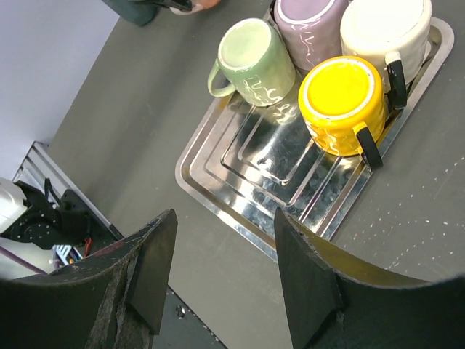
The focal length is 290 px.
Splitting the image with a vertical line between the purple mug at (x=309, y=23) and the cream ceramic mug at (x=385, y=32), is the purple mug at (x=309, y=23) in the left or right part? Left
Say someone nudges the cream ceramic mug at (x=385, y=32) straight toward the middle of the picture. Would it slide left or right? Left
